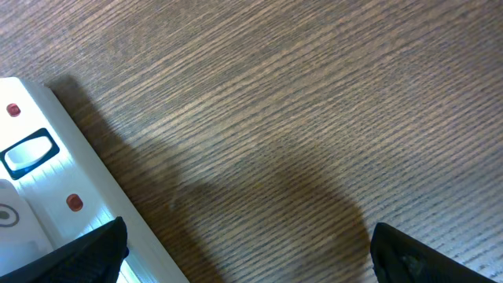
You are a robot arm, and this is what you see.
Q1. How far away is the socket at (54, 177) from the hand's fingertips (millimeters)?
A1. 84 millimetres

